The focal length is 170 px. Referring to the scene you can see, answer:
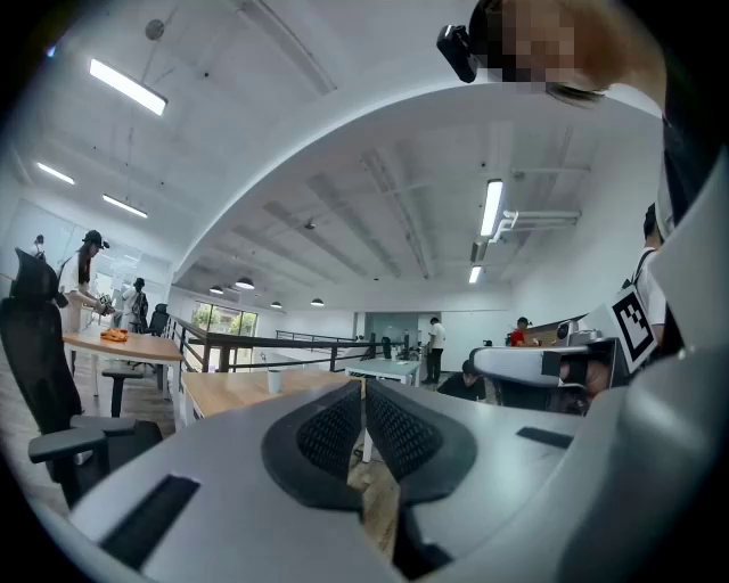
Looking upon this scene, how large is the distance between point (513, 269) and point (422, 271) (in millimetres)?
2975

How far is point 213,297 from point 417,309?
8.310m

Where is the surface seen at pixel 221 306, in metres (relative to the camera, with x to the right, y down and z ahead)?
(-6.146, 0.589, 6.151)

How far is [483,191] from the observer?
7.588ft

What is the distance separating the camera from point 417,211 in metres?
3.129

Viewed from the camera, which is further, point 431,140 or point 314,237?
point 314,237

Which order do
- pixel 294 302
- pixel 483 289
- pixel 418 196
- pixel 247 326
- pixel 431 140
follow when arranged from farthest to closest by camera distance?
pixel 294 302 > pixel 247 326 > pixel 483 289 > pixel 418 196 > pixel 431 140

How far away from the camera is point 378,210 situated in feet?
11.228

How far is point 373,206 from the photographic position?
3325mm

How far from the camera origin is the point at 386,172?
222.5 cm

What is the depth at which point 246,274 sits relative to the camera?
6.519 m

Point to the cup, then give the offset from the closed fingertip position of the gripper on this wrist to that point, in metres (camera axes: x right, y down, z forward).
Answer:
[273, 382], offset (-0.517, 0.446, 0.730)

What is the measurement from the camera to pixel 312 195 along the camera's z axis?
3117mm

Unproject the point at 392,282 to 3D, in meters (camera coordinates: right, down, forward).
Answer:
(1.125, -0.417, 6.943)

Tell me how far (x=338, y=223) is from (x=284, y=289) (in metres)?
5.538

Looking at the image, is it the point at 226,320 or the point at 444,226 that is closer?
the point at 444,226

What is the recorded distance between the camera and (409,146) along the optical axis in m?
1.861

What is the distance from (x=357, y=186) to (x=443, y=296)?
15.955ft
